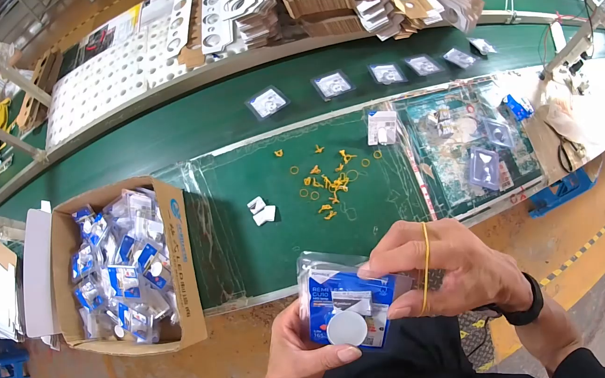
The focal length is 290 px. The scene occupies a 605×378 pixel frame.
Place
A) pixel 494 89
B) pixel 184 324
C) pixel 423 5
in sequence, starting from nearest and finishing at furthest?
pixel 184 324, pixel 423 5, pixel 494 89

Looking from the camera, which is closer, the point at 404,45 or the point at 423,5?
the point at 423,5

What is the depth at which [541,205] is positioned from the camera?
1.273m

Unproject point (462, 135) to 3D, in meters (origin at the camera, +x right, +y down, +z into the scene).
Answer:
(0.458, -0.154, 0.722)

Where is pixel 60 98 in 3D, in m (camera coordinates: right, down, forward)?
(-1.027, -0.375, 0.850)

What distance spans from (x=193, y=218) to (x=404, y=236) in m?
0.616

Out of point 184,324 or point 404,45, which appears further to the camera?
point 404,45

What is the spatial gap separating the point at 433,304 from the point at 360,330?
0.226ft

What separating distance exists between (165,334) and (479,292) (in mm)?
675

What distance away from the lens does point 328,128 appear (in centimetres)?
74.7

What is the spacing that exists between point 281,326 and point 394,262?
0.435ft

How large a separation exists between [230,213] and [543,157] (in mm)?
978

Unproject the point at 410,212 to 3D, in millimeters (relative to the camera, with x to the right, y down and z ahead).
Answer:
(269, 58, 684)

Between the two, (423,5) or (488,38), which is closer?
(423,5)

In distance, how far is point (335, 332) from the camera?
0.232 metres

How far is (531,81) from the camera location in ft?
2.405

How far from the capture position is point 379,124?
0.703 meters

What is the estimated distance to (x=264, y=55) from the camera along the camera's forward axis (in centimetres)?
77.7

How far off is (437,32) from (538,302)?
0.894 m

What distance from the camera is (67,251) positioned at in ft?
2.024

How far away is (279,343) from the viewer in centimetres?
25.7

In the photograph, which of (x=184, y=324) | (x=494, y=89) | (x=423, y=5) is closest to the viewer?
(x=184, y=324)

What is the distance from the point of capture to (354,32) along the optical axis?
0.712m
